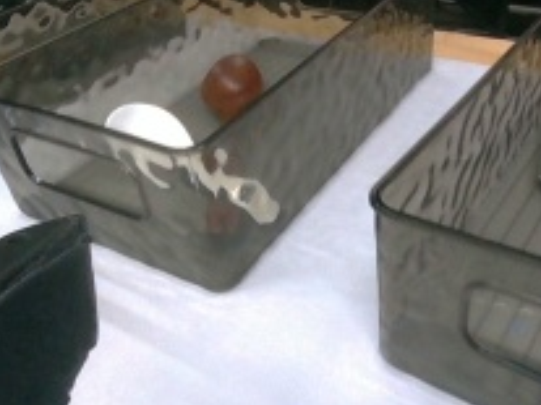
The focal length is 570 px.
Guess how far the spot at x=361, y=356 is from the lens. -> 21.7 cm.
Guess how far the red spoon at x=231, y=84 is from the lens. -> 37.5 cm.
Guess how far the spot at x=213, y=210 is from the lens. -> 23.0 cm.
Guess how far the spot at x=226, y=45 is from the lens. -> 44.4 cm.
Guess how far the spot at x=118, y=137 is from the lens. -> 22.6 cm.
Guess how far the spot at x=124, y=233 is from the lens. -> 27.0 cm.
